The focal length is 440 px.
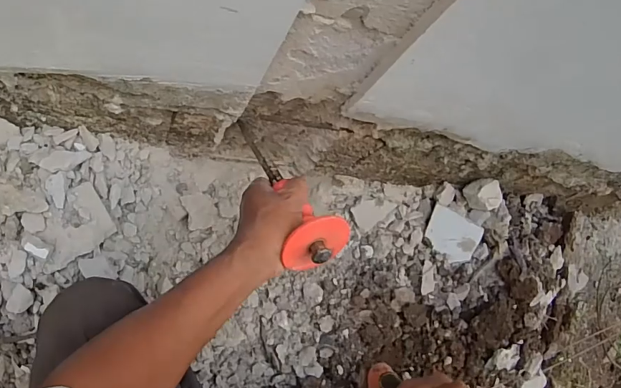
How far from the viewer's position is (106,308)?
0.40 meters

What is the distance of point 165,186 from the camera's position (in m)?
0.64

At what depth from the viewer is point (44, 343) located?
1.269 ft

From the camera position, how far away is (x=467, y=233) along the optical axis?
2.494ft

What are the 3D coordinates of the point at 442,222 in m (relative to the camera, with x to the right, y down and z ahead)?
(0.241, 0.053, 0.780)

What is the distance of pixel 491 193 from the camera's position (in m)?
0.75

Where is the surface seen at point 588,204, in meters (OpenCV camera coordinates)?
(0.667, 0.031, 0.898)

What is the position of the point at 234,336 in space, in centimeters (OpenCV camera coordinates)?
(-11.7, 23.3, 68.6)

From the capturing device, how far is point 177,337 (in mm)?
376

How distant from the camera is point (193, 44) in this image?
363 mm

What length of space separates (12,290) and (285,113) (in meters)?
0.44

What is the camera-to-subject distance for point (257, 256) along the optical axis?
42.8 cm

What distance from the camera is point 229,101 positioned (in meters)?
0.46
